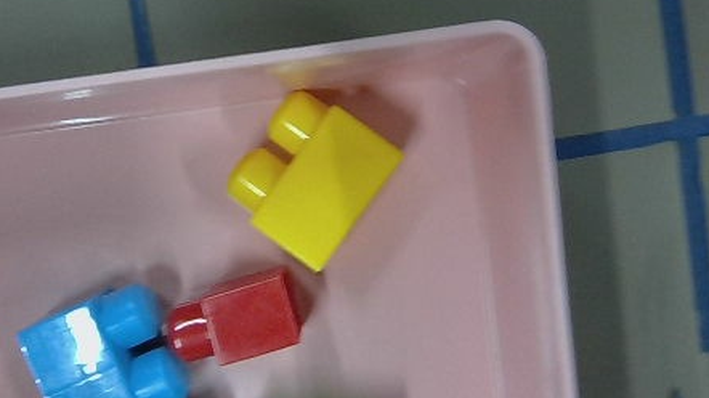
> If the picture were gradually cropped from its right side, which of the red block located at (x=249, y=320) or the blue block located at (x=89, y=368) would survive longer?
the blue block
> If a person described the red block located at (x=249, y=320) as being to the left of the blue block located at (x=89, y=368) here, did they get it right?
no
